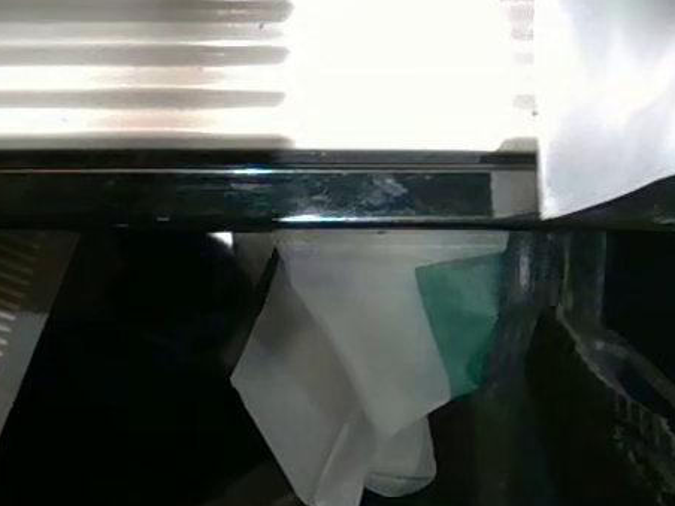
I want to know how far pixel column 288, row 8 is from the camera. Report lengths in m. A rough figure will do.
0.12 m.
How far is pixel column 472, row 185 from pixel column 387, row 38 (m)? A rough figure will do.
0.02 m.
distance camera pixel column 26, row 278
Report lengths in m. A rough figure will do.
0.16 m.
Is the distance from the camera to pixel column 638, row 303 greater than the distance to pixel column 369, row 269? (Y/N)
Y.
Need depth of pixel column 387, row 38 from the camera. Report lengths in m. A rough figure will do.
0.13 m.
